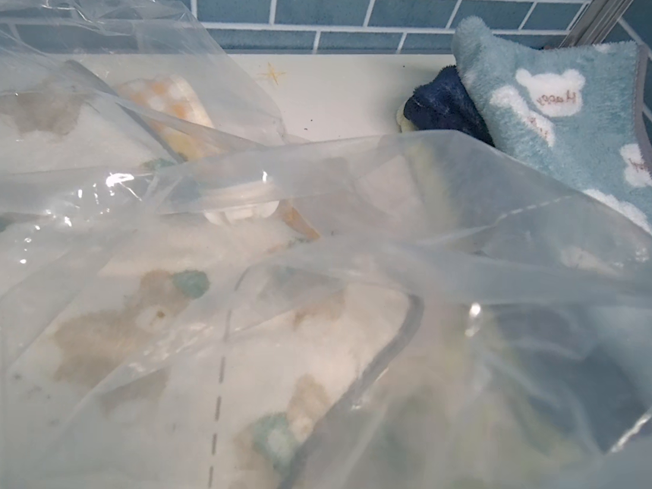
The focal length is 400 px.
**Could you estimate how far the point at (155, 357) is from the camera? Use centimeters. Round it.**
21cm

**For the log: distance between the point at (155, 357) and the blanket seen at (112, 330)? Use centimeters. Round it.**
3cm

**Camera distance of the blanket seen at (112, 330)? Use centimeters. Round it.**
21cm

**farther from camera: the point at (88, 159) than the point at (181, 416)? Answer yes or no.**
yes

